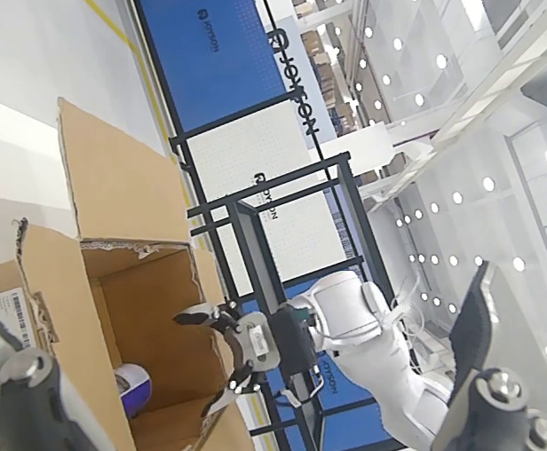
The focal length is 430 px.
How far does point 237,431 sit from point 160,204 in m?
0.324

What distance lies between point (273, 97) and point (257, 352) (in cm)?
316.2

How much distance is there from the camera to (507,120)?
517.7cm

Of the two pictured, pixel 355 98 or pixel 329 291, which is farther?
pixel 355 98

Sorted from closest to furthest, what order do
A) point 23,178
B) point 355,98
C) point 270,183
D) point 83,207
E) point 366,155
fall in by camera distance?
point 83,207, point 23,178, point 270,183, point 366,155, point 355,98

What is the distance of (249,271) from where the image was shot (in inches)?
47.35

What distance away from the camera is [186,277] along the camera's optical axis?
63.2 cm

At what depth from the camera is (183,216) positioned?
0.630 metres

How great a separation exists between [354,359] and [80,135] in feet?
1.424

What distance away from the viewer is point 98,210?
37.5 centimetres

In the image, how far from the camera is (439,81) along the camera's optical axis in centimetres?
554.1

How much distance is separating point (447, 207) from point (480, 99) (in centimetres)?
167.6

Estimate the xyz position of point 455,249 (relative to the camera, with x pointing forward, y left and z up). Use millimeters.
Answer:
(6129, -2629, -341)

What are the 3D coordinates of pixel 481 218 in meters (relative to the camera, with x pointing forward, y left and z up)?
(5.901, -2.900, 0.093)

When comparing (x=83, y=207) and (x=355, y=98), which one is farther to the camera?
(x=355, y=98)

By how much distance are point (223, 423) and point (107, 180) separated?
33.2cm

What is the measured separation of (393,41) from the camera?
576.5cm

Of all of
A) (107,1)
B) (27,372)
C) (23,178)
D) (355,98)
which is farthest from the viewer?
(355,98)

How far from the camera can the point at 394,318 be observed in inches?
23.13

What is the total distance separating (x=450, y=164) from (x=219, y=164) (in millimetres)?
3983

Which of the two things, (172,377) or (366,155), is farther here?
(366,155)

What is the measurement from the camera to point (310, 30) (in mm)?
5469

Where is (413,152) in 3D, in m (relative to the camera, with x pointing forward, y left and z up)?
(5.791, -1.888, 0.986)
